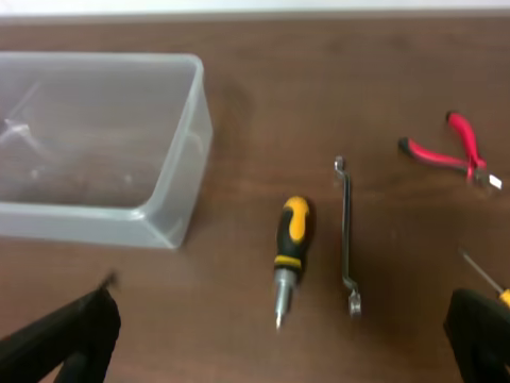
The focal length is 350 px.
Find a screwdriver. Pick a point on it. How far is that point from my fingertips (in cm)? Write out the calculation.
Where the fingertips would meet: pixel (278, 316), depth: about 9.5 cm
Screwdriver: pixel (293, 238), depth: about 30.6 cm
Forward = object depth - fingertip depth = 30.6 - 9.5 = 21.1 cm
Right of the fingertips: about 1.3 cm
Down from the fingertips: about 0.8 cm
Distance = sqrt(forward^2 + right^2 + down^2) = sqrt(21.1^2 + 1.3^2 + 0.8^2) = 21.2 cm
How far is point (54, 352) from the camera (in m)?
0.071
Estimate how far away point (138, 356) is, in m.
0.289
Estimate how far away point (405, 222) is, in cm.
33.5
